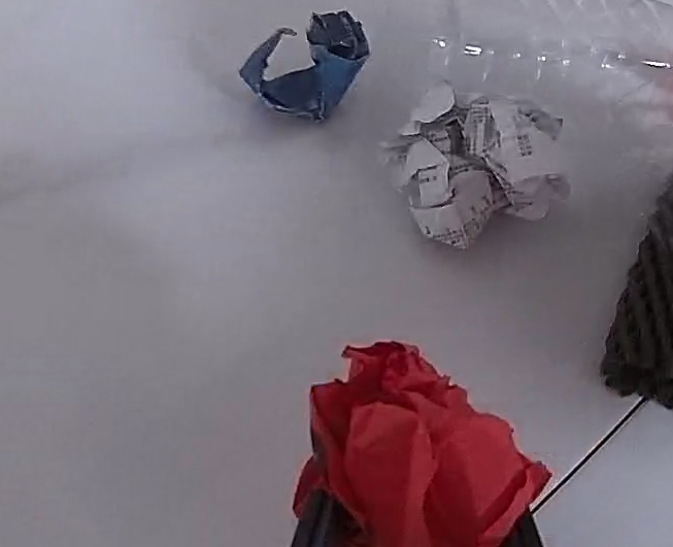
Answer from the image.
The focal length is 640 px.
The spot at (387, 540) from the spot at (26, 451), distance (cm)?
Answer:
I get 15.1 cm.
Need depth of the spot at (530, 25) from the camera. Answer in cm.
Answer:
I'd estimate 24.1 cm.
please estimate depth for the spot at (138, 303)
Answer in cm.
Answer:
It's roughly 22.4 cm from the lens.
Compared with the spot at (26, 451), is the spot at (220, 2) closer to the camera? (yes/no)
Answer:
no
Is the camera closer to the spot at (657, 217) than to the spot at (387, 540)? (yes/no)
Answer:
no
